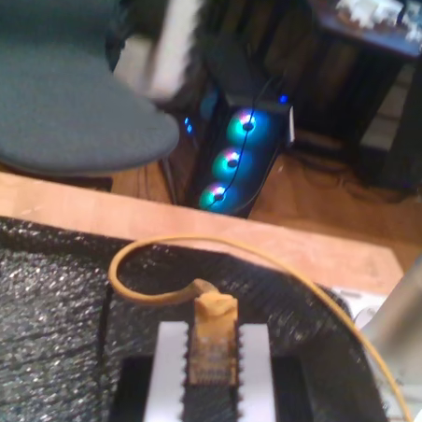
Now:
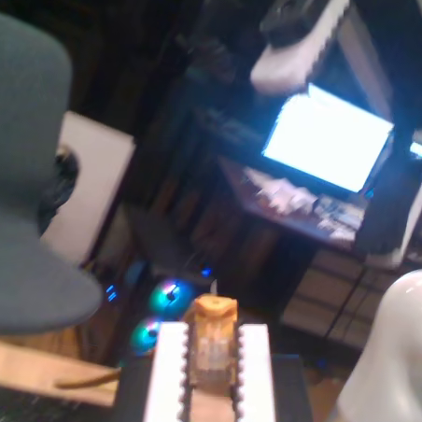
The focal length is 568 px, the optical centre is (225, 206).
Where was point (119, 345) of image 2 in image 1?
[201, 176]
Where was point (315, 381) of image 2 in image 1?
[395, 201]
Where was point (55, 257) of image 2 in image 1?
[129, 93]
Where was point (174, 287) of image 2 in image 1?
[250, 117]
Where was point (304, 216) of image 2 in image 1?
[390, 28]
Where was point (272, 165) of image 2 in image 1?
out of view
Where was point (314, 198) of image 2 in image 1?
[399, 6]
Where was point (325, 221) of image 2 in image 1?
[413, 32]
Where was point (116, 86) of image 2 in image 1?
out of view
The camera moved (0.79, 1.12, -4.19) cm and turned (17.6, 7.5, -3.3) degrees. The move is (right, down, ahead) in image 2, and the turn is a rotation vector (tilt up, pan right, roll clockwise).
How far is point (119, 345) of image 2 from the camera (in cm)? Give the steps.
Match in image 1: (201, 176)
Lens distortion: small
With the camera's turn undone = (201, 176) rotated by (-17.6, -7.5, 3.3) degrees = (120, 351)
Parallax in y = 351 − 345 = 6 px, too small to triangulate
Depth ≈ 178.5 cm
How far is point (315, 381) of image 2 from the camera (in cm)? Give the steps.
Match in image 1: (395, 201)
Lens distortion: small
With the camera's turn undone = (395, 201) rotated by (-17.6, -7.5, 3.3) degrees = (317, 386)
Parallax in y = 386 − 381 = 5 px, too small to triangulate
Depth ≈ 268.7 cm
